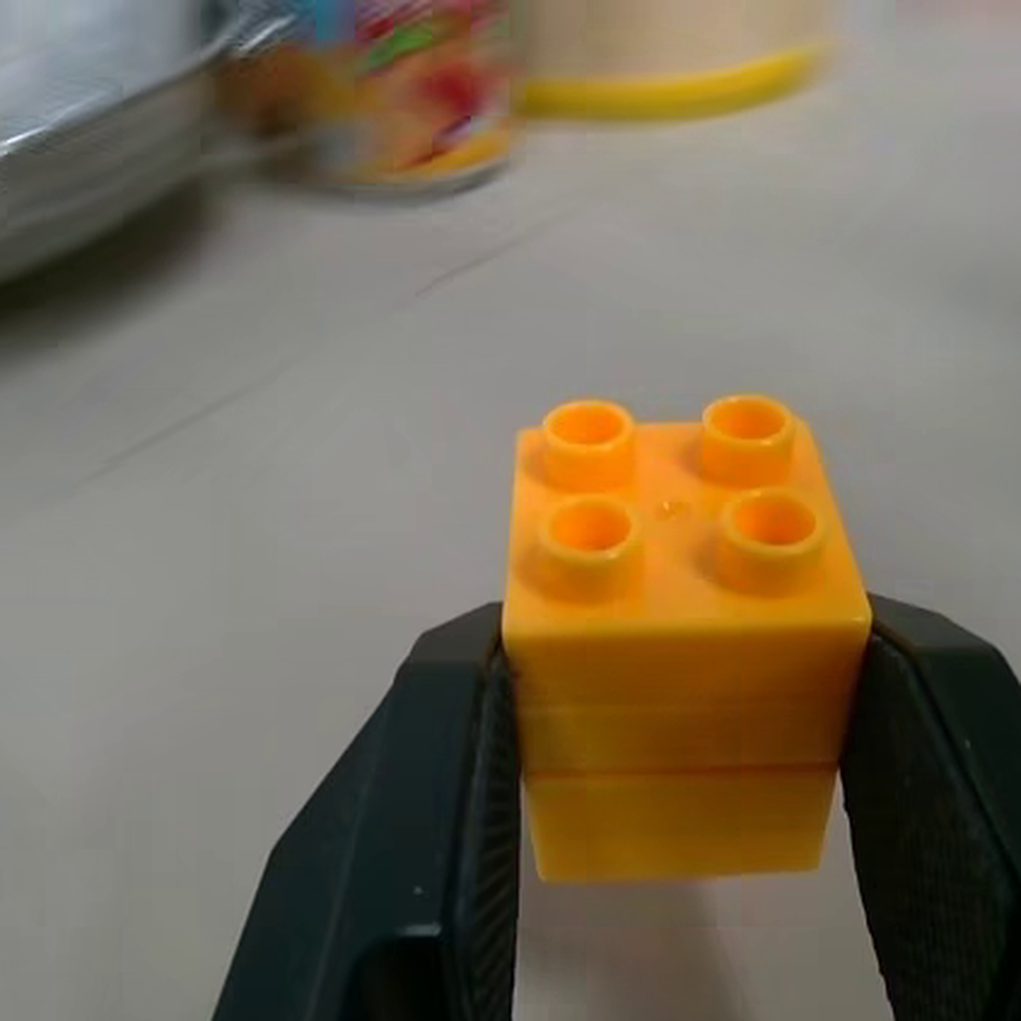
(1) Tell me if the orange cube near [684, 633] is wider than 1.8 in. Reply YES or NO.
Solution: NO.
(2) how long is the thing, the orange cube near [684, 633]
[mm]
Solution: 51 mm.
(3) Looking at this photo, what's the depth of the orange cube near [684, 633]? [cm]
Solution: 8.2 cm.
